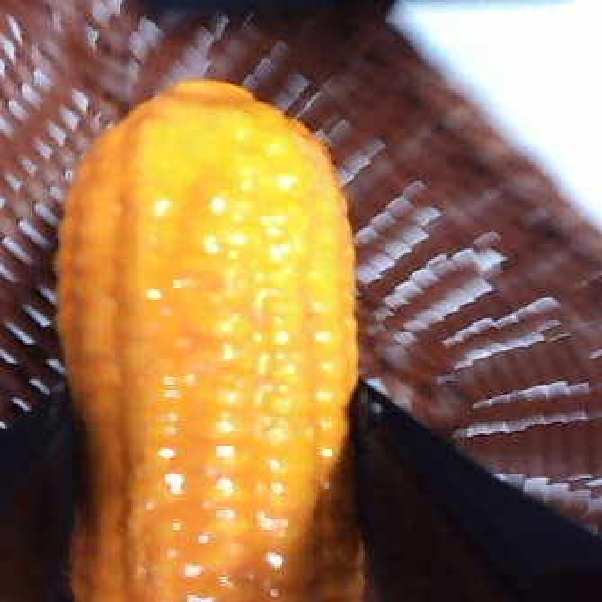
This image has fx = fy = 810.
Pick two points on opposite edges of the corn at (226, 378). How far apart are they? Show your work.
Real span ~ 4.4 cm
Edge pixels: (71, 383), (358, 374)
Span in pixels = sqrt((358 - 71)**2 + (383 - 374)**2) = 287 px
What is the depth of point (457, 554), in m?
0.087
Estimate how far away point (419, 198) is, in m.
0.205
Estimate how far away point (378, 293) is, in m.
0.227
